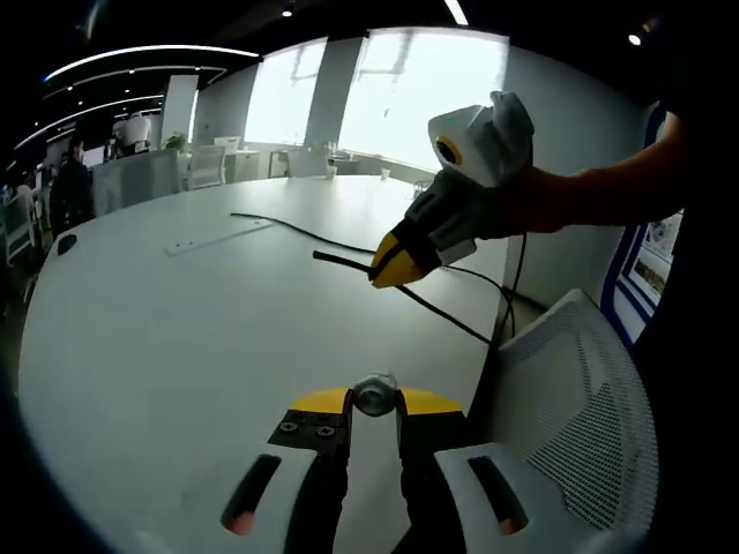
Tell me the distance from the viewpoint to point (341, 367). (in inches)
10.8 inches

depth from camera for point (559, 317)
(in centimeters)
26.1 centimeters

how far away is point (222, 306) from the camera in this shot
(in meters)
0.309 meters

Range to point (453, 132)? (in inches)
5.8 inches

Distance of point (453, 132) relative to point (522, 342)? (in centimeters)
30.5 centimeters

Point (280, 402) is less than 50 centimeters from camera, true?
yes

